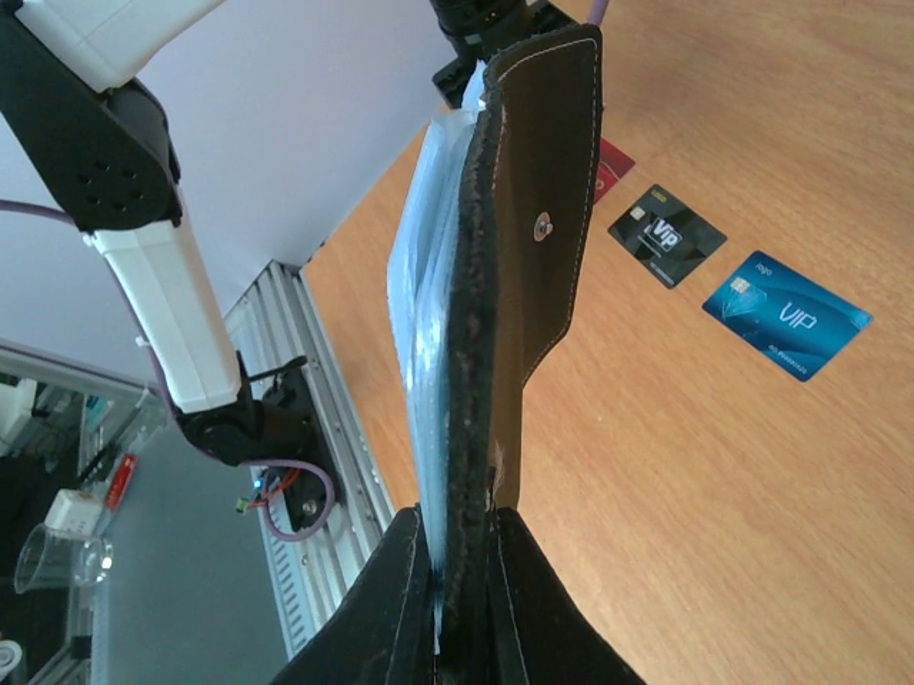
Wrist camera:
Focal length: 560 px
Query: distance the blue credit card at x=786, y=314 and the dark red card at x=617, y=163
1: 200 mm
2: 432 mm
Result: 1: 200 mm
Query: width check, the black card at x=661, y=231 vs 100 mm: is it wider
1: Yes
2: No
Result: 2: No
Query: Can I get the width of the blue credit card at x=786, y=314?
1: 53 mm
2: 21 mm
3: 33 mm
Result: 1: 53 mm
